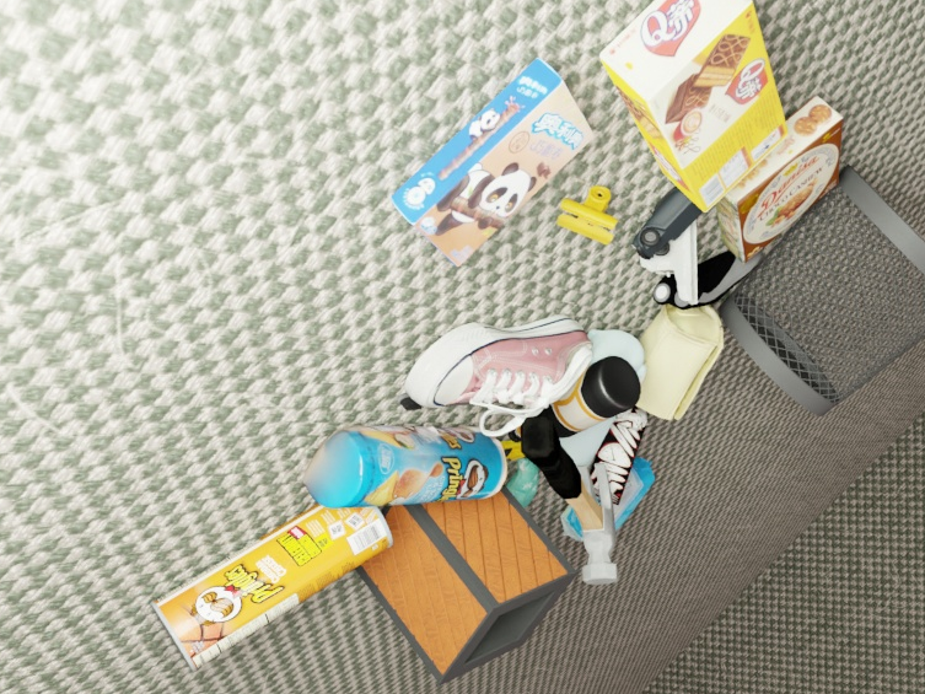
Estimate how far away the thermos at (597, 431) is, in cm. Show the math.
Opposite edges: (620, 329), (585, 468)
True size parallel to the image plane ≈ 16.1 cm
Size in pixels = √((620 − 585)² + (468 − 329)²) = 143 px
Focal length ≈ 1130 px
Depth = focal length × true size / size in pixels = 1130 × 16.1 / 143 = 127.2 cm
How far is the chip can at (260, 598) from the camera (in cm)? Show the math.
Opposite edges: (172, 637), (379, 508)
True size parallel to the image plane ≈ 23.1 cm
Size in pixels = √((379 − 172)² + (637 − 508)²) = 244 px
Depth = focal length × true size / size in pixels = 1130 × 23.1 / 244 = 107.0 cm
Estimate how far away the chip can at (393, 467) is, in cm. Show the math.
Opposite edges: (304, 472), (508, 465)
True size parallel to the image plane ≈ 19.6 cm
Size in pixels = √((508 − 304)² + (472 − 465)²) = 204 px
Depth = focal length × true size / size in pixels = 1130 × 19.6 / 204 = 108.6 cm
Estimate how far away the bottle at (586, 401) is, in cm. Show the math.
Opposite edges: (523, 427), (639, 378)
True size parallel to the image plane ≈ 13.4 cm
Size in pixels = √((639 − 523)² + (427 − 378)²) = 126 px
Depth = focal length × true size / size in pixels = 1130 × 13.4 / 126 = 120.2 cm
